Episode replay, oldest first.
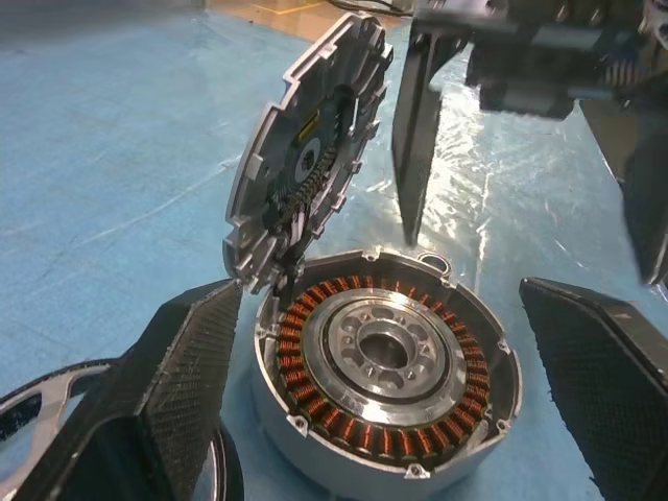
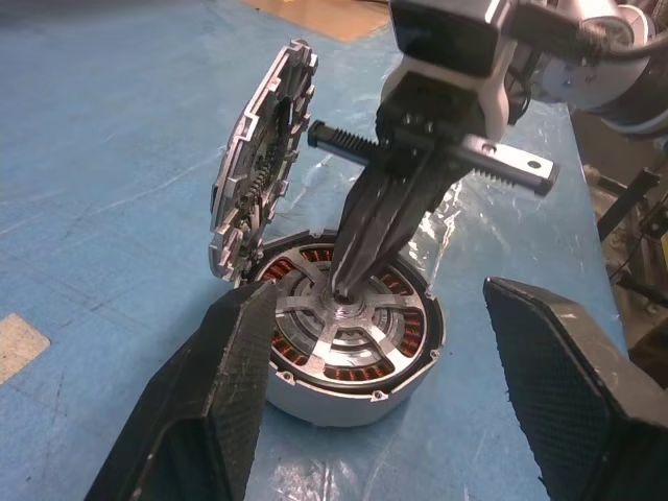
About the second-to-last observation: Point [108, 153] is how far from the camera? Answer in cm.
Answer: 26.1 cm
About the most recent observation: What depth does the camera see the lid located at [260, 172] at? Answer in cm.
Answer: 15.6 cm
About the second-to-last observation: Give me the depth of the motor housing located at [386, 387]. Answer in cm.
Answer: 13.8 cm
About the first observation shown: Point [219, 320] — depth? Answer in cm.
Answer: 8.6 cm
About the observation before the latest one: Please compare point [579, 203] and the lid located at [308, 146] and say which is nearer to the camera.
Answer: the lid located at [308, 146]
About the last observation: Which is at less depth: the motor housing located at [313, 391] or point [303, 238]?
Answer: the motor housing located at [313, 391]
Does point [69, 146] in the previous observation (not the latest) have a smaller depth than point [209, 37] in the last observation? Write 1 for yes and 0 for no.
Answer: 1
